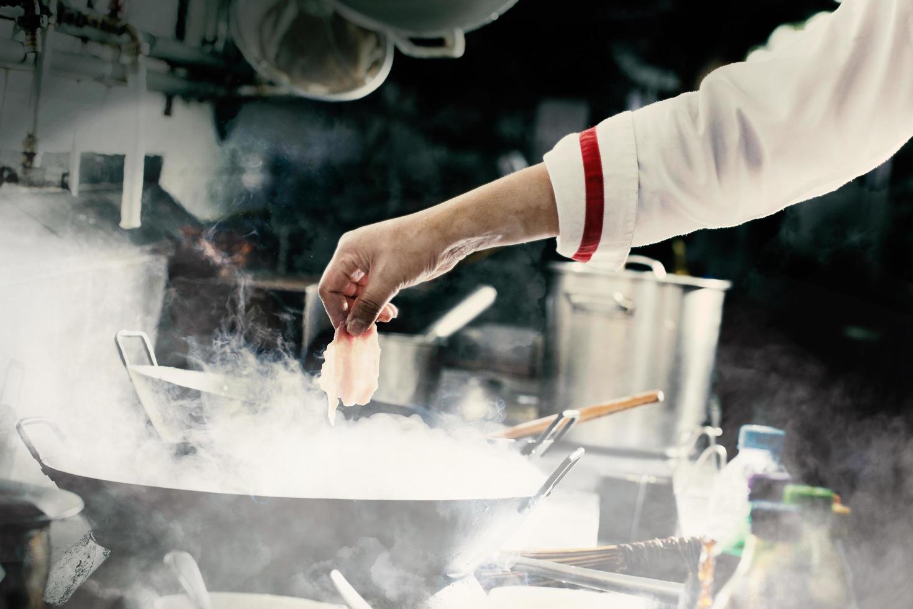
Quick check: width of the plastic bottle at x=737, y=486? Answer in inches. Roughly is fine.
About 4 inches
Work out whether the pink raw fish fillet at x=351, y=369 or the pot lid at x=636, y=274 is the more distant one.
The pot lid
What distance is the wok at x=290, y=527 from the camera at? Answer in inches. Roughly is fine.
About 37 inches
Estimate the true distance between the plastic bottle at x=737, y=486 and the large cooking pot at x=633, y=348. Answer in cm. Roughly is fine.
About 24 centimeters
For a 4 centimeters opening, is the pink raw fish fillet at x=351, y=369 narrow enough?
No
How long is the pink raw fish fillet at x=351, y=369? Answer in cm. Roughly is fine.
About 11 centimeters
